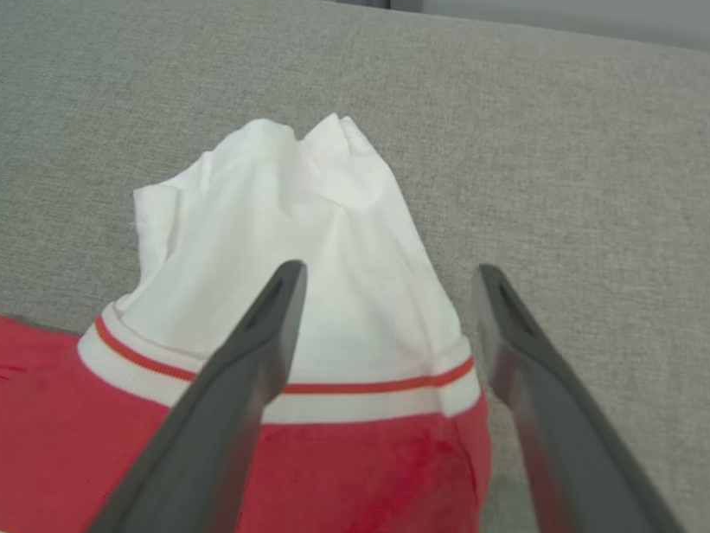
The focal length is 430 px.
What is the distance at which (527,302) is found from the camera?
161 mm

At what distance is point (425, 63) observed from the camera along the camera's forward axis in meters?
0.205

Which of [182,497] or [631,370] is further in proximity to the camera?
[631,370]

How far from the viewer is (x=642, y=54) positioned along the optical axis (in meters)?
0.202

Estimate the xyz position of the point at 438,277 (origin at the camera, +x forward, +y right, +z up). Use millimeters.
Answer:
(166, 33, -4)

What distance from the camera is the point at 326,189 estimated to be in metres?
0.172

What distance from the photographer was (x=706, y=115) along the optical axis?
0.605ft

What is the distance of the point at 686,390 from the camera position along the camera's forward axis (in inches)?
5.78

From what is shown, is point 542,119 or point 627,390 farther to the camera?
point 542,119

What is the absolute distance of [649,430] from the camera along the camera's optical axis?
144mm

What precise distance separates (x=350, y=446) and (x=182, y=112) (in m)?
0.165

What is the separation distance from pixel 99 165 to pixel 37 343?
0.261ft

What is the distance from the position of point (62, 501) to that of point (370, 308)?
0.121m

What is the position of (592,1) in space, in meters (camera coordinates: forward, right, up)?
(0.424, 0.259, 0.291)

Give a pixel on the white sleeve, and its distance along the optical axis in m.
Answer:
(292, 204), 0.164 m

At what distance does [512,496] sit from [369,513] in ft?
0.162

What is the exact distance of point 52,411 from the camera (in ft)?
0.516

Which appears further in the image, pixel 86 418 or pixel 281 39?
pixel 281 39
